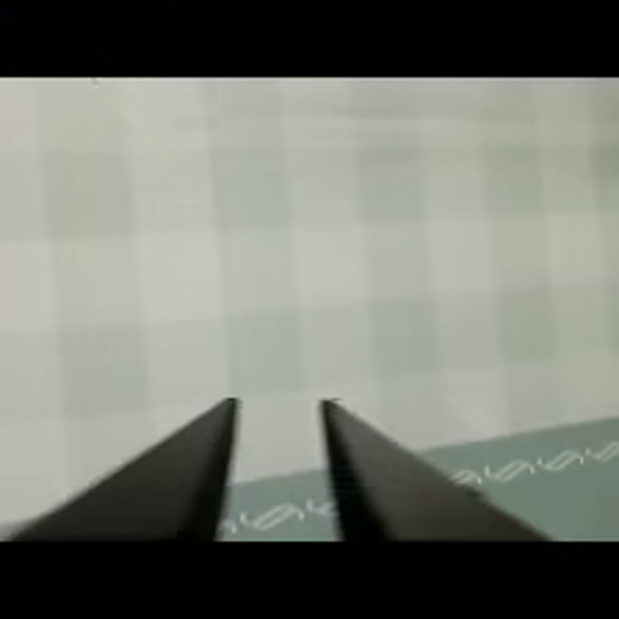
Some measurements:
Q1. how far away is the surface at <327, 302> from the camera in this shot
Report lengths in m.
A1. Approx. 0.344 metres.

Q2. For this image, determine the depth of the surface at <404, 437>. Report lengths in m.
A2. Approx. 0.353 metres.

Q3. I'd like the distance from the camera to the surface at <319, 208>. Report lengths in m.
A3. Approx. 0.345 metres.

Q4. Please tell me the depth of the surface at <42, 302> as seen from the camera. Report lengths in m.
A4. Approx. 0.301 metres.

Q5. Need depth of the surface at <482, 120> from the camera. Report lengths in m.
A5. Approx. 0.378 metres.

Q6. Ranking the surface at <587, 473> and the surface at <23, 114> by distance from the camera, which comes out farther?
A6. The surface at <587, 473>.

